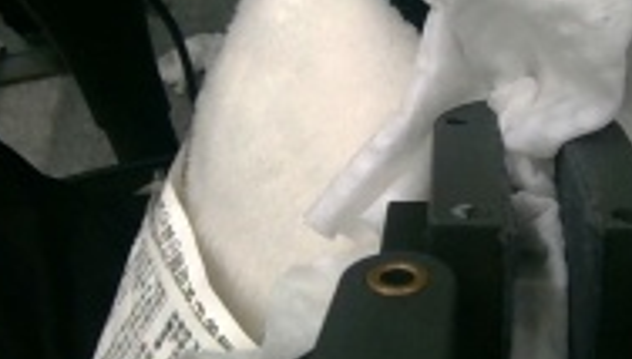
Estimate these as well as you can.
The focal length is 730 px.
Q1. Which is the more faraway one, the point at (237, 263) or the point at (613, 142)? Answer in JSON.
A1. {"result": "point at (237, 263)"}

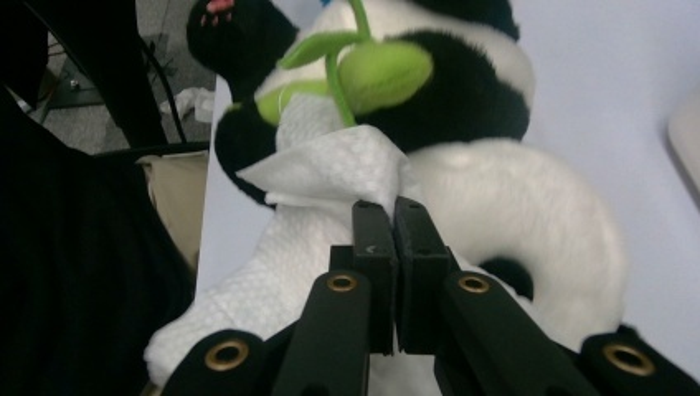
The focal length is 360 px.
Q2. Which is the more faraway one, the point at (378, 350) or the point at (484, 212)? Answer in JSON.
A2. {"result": "point at (484, 212)"}

